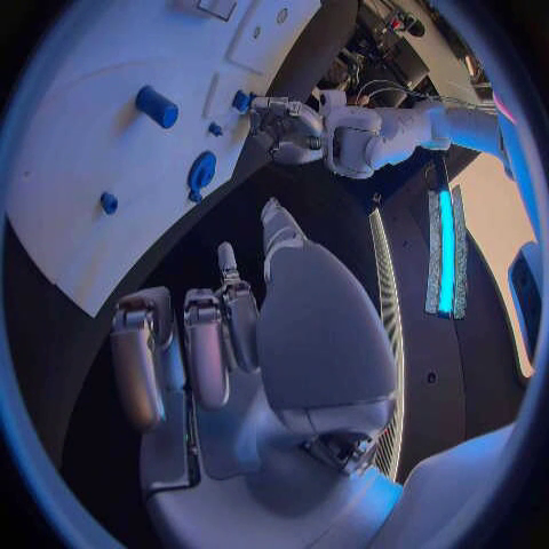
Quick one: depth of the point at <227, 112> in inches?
7.2
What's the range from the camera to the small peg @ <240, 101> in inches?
6.6
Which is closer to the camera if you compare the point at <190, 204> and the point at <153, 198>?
point at <153, 198>
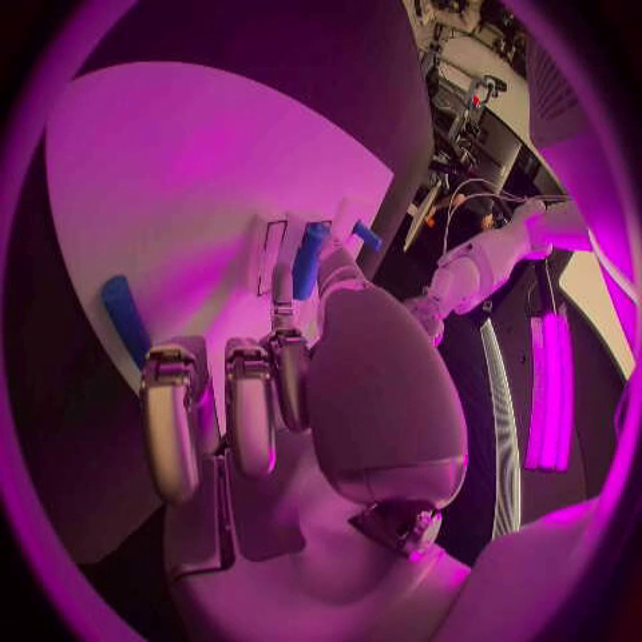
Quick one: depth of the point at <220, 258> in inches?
4.3
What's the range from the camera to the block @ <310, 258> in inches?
5.9
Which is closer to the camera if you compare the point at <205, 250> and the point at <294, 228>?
point at <205, 250>
